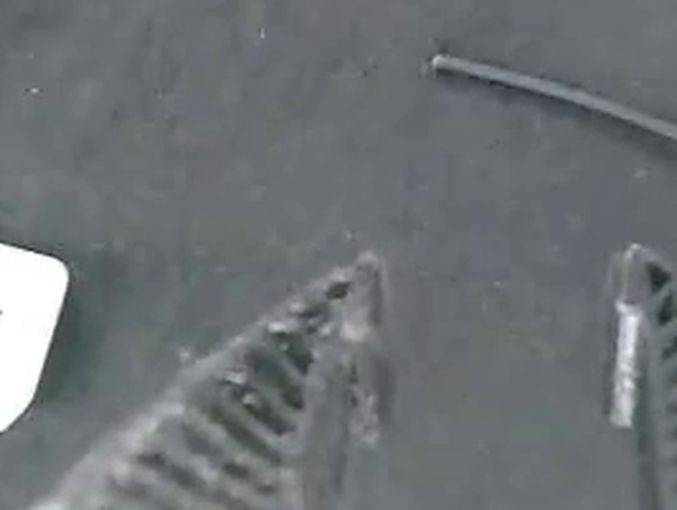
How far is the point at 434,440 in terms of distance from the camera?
0.752ft

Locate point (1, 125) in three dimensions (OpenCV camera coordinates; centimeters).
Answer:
(-6.0, -2.4, 21.5)

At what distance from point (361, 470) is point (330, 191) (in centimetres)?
5.4

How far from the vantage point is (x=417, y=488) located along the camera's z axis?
0.754 feet

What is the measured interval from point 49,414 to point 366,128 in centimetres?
7.7

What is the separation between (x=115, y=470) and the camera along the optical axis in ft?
0.321

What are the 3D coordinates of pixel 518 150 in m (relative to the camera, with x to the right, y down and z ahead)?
(0.036, -0.020, 0.226)

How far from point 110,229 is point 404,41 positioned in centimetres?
6.5

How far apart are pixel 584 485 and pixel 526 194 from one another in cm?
6.0

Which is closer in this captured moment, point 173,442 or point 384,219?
point 173,442

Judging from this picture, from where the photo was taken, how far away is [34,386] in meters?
0.217

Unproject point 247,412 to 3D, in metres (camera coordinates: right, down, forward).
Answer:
(-0.008, 0.014, 0.104)

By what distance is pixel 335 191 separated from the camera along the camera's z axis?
0.223 m

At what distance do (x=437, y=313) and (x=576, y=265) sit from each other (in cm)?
3.0

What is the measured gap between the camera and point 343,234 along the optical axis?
0.224 m

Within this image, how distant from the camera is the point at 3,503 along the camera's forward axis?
0.221 m

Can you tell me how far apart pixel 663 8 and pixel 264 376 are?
15.2cm

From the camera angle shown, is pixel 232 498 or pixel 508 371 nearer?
pixel 232 498

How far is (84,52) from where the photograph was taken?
0.707 feet

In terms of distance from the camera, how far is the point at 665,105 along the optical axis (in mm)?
229

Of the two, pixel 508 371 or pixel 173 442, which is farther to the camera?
pixel 508 371
